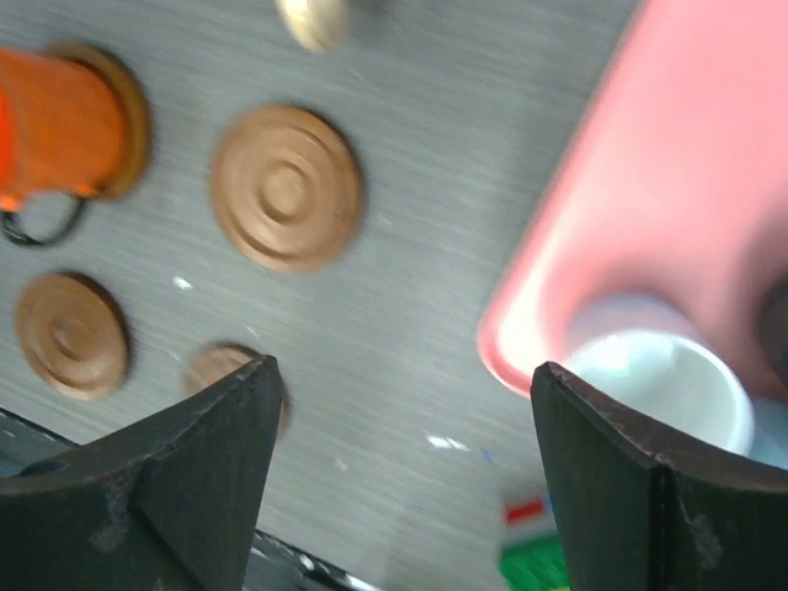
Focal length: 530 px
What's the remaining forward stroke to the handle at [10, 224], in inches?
It's 9.6 inches.
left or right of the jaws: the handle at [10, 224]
Left.
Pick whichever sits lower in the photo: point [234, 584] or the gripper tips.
Point [234, 584] is lower in the photo.
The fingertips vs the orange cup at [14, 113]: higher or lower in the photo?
The fingertips are lower in the photo.
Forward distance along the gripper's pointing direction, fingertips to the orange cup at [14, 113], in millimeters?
About 182 millimeters along the axis.
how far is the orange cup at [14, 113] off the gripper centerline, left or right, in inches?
8.5 inches to the left, more or less.
